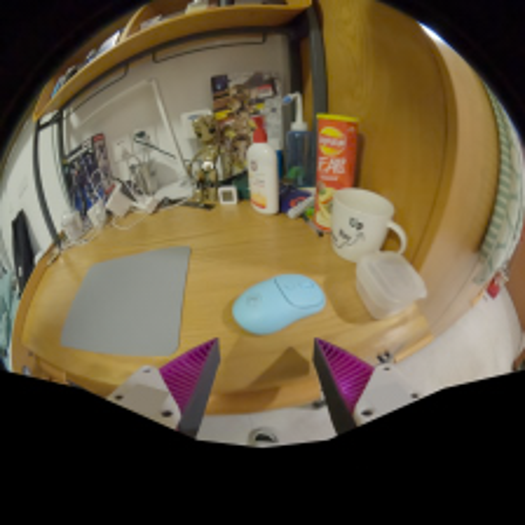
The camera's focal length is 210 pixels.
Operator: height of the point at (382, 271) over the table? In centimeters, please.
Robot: ~4.3 cm.
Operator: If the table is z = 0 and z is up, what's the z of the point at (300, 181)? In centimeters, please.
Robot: ~2.7 cm.
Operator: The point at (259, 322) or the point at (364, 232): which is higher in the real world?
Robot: The point at (364, 232).
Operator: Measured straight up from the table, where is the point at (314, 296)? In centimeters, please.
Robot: ~2.1 cm.
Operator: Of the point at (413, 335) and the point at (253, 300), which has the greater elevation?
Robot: The point at (253, 300).
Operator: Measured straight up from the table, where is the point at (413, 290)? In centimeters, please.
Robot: ~4.1 cm.
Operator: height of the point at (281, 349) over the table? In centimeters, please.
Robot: ~0.0 cm.
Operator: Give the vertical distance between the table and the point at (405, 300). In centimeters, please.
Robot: ~4.2 cm.
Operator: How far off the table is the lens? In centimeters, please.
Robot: ~20.5 cm.
